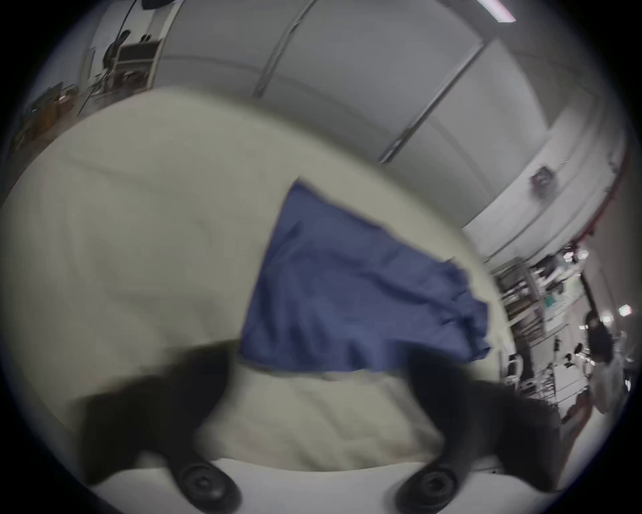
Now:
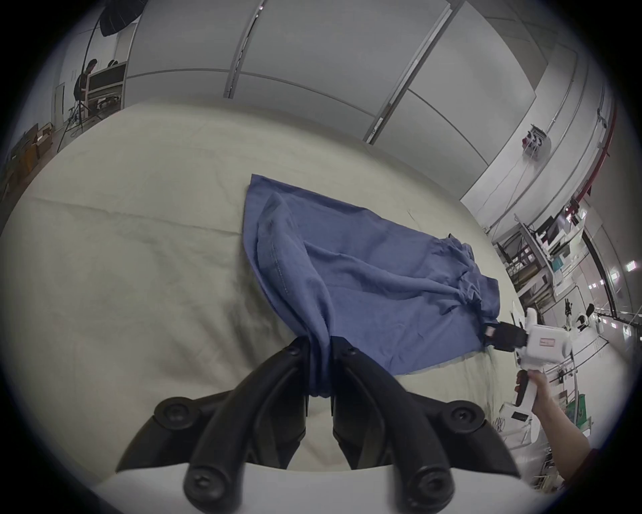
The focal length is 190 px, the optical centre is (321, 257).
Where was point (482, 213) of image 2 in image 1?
[483, 243]
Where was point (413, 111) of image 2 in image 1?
[431, 137]
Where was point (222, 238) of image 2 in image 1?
[258, 228]
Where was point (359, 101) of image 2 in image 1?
[382, 120]
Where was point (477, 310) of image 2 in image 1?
[470, 326]
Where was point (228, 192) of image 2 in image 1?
[266, 189]
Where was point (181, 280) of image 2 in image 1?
[222, 262]
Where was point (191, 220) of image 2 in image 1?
[232, 207]
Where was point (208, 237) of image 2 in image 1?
[248, 226]
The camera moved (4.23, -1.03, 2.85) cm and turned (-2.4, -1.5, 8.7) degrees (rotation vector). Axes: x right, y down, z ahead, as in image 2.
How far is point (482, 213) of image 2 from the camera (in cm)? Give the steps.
In image 1: (483, 243)
Lens distortion: too large to triangulate
Depth by eye ≈ 181.2 cm
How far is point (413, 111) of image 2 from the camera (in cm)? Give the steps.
In image 1: (431, 137)
Lens distortion: too large to triangulate
Depth by eye ≈ 95.6 cm
